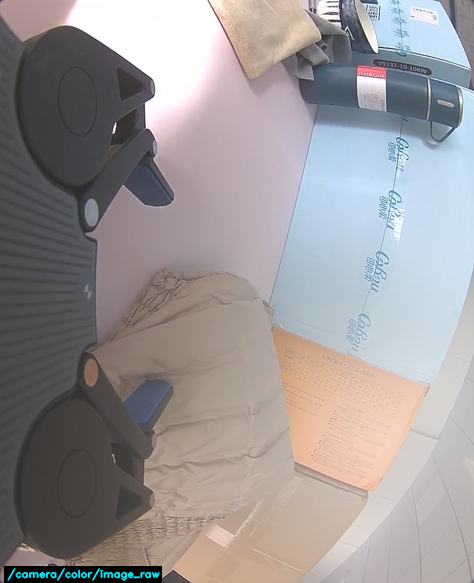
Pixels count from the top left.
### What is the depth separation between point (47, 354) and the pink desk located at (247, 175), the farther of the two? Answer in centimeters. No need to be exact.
about 22 centimeters

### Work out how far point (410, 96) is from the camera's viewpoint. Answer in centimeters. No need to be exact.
about 22 centimeters

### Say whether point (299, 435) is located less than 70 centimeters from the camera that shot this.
yes

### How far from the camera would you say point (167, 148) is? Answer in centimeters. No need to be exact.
about 17 centimeters

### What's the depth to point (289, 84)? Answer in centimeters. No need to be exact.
about 27 centimeters

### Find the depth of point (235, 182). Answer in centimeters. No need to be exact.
about 25 centimeters

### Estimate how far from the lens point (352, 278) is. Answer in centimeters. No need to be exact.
about 35 centimeters

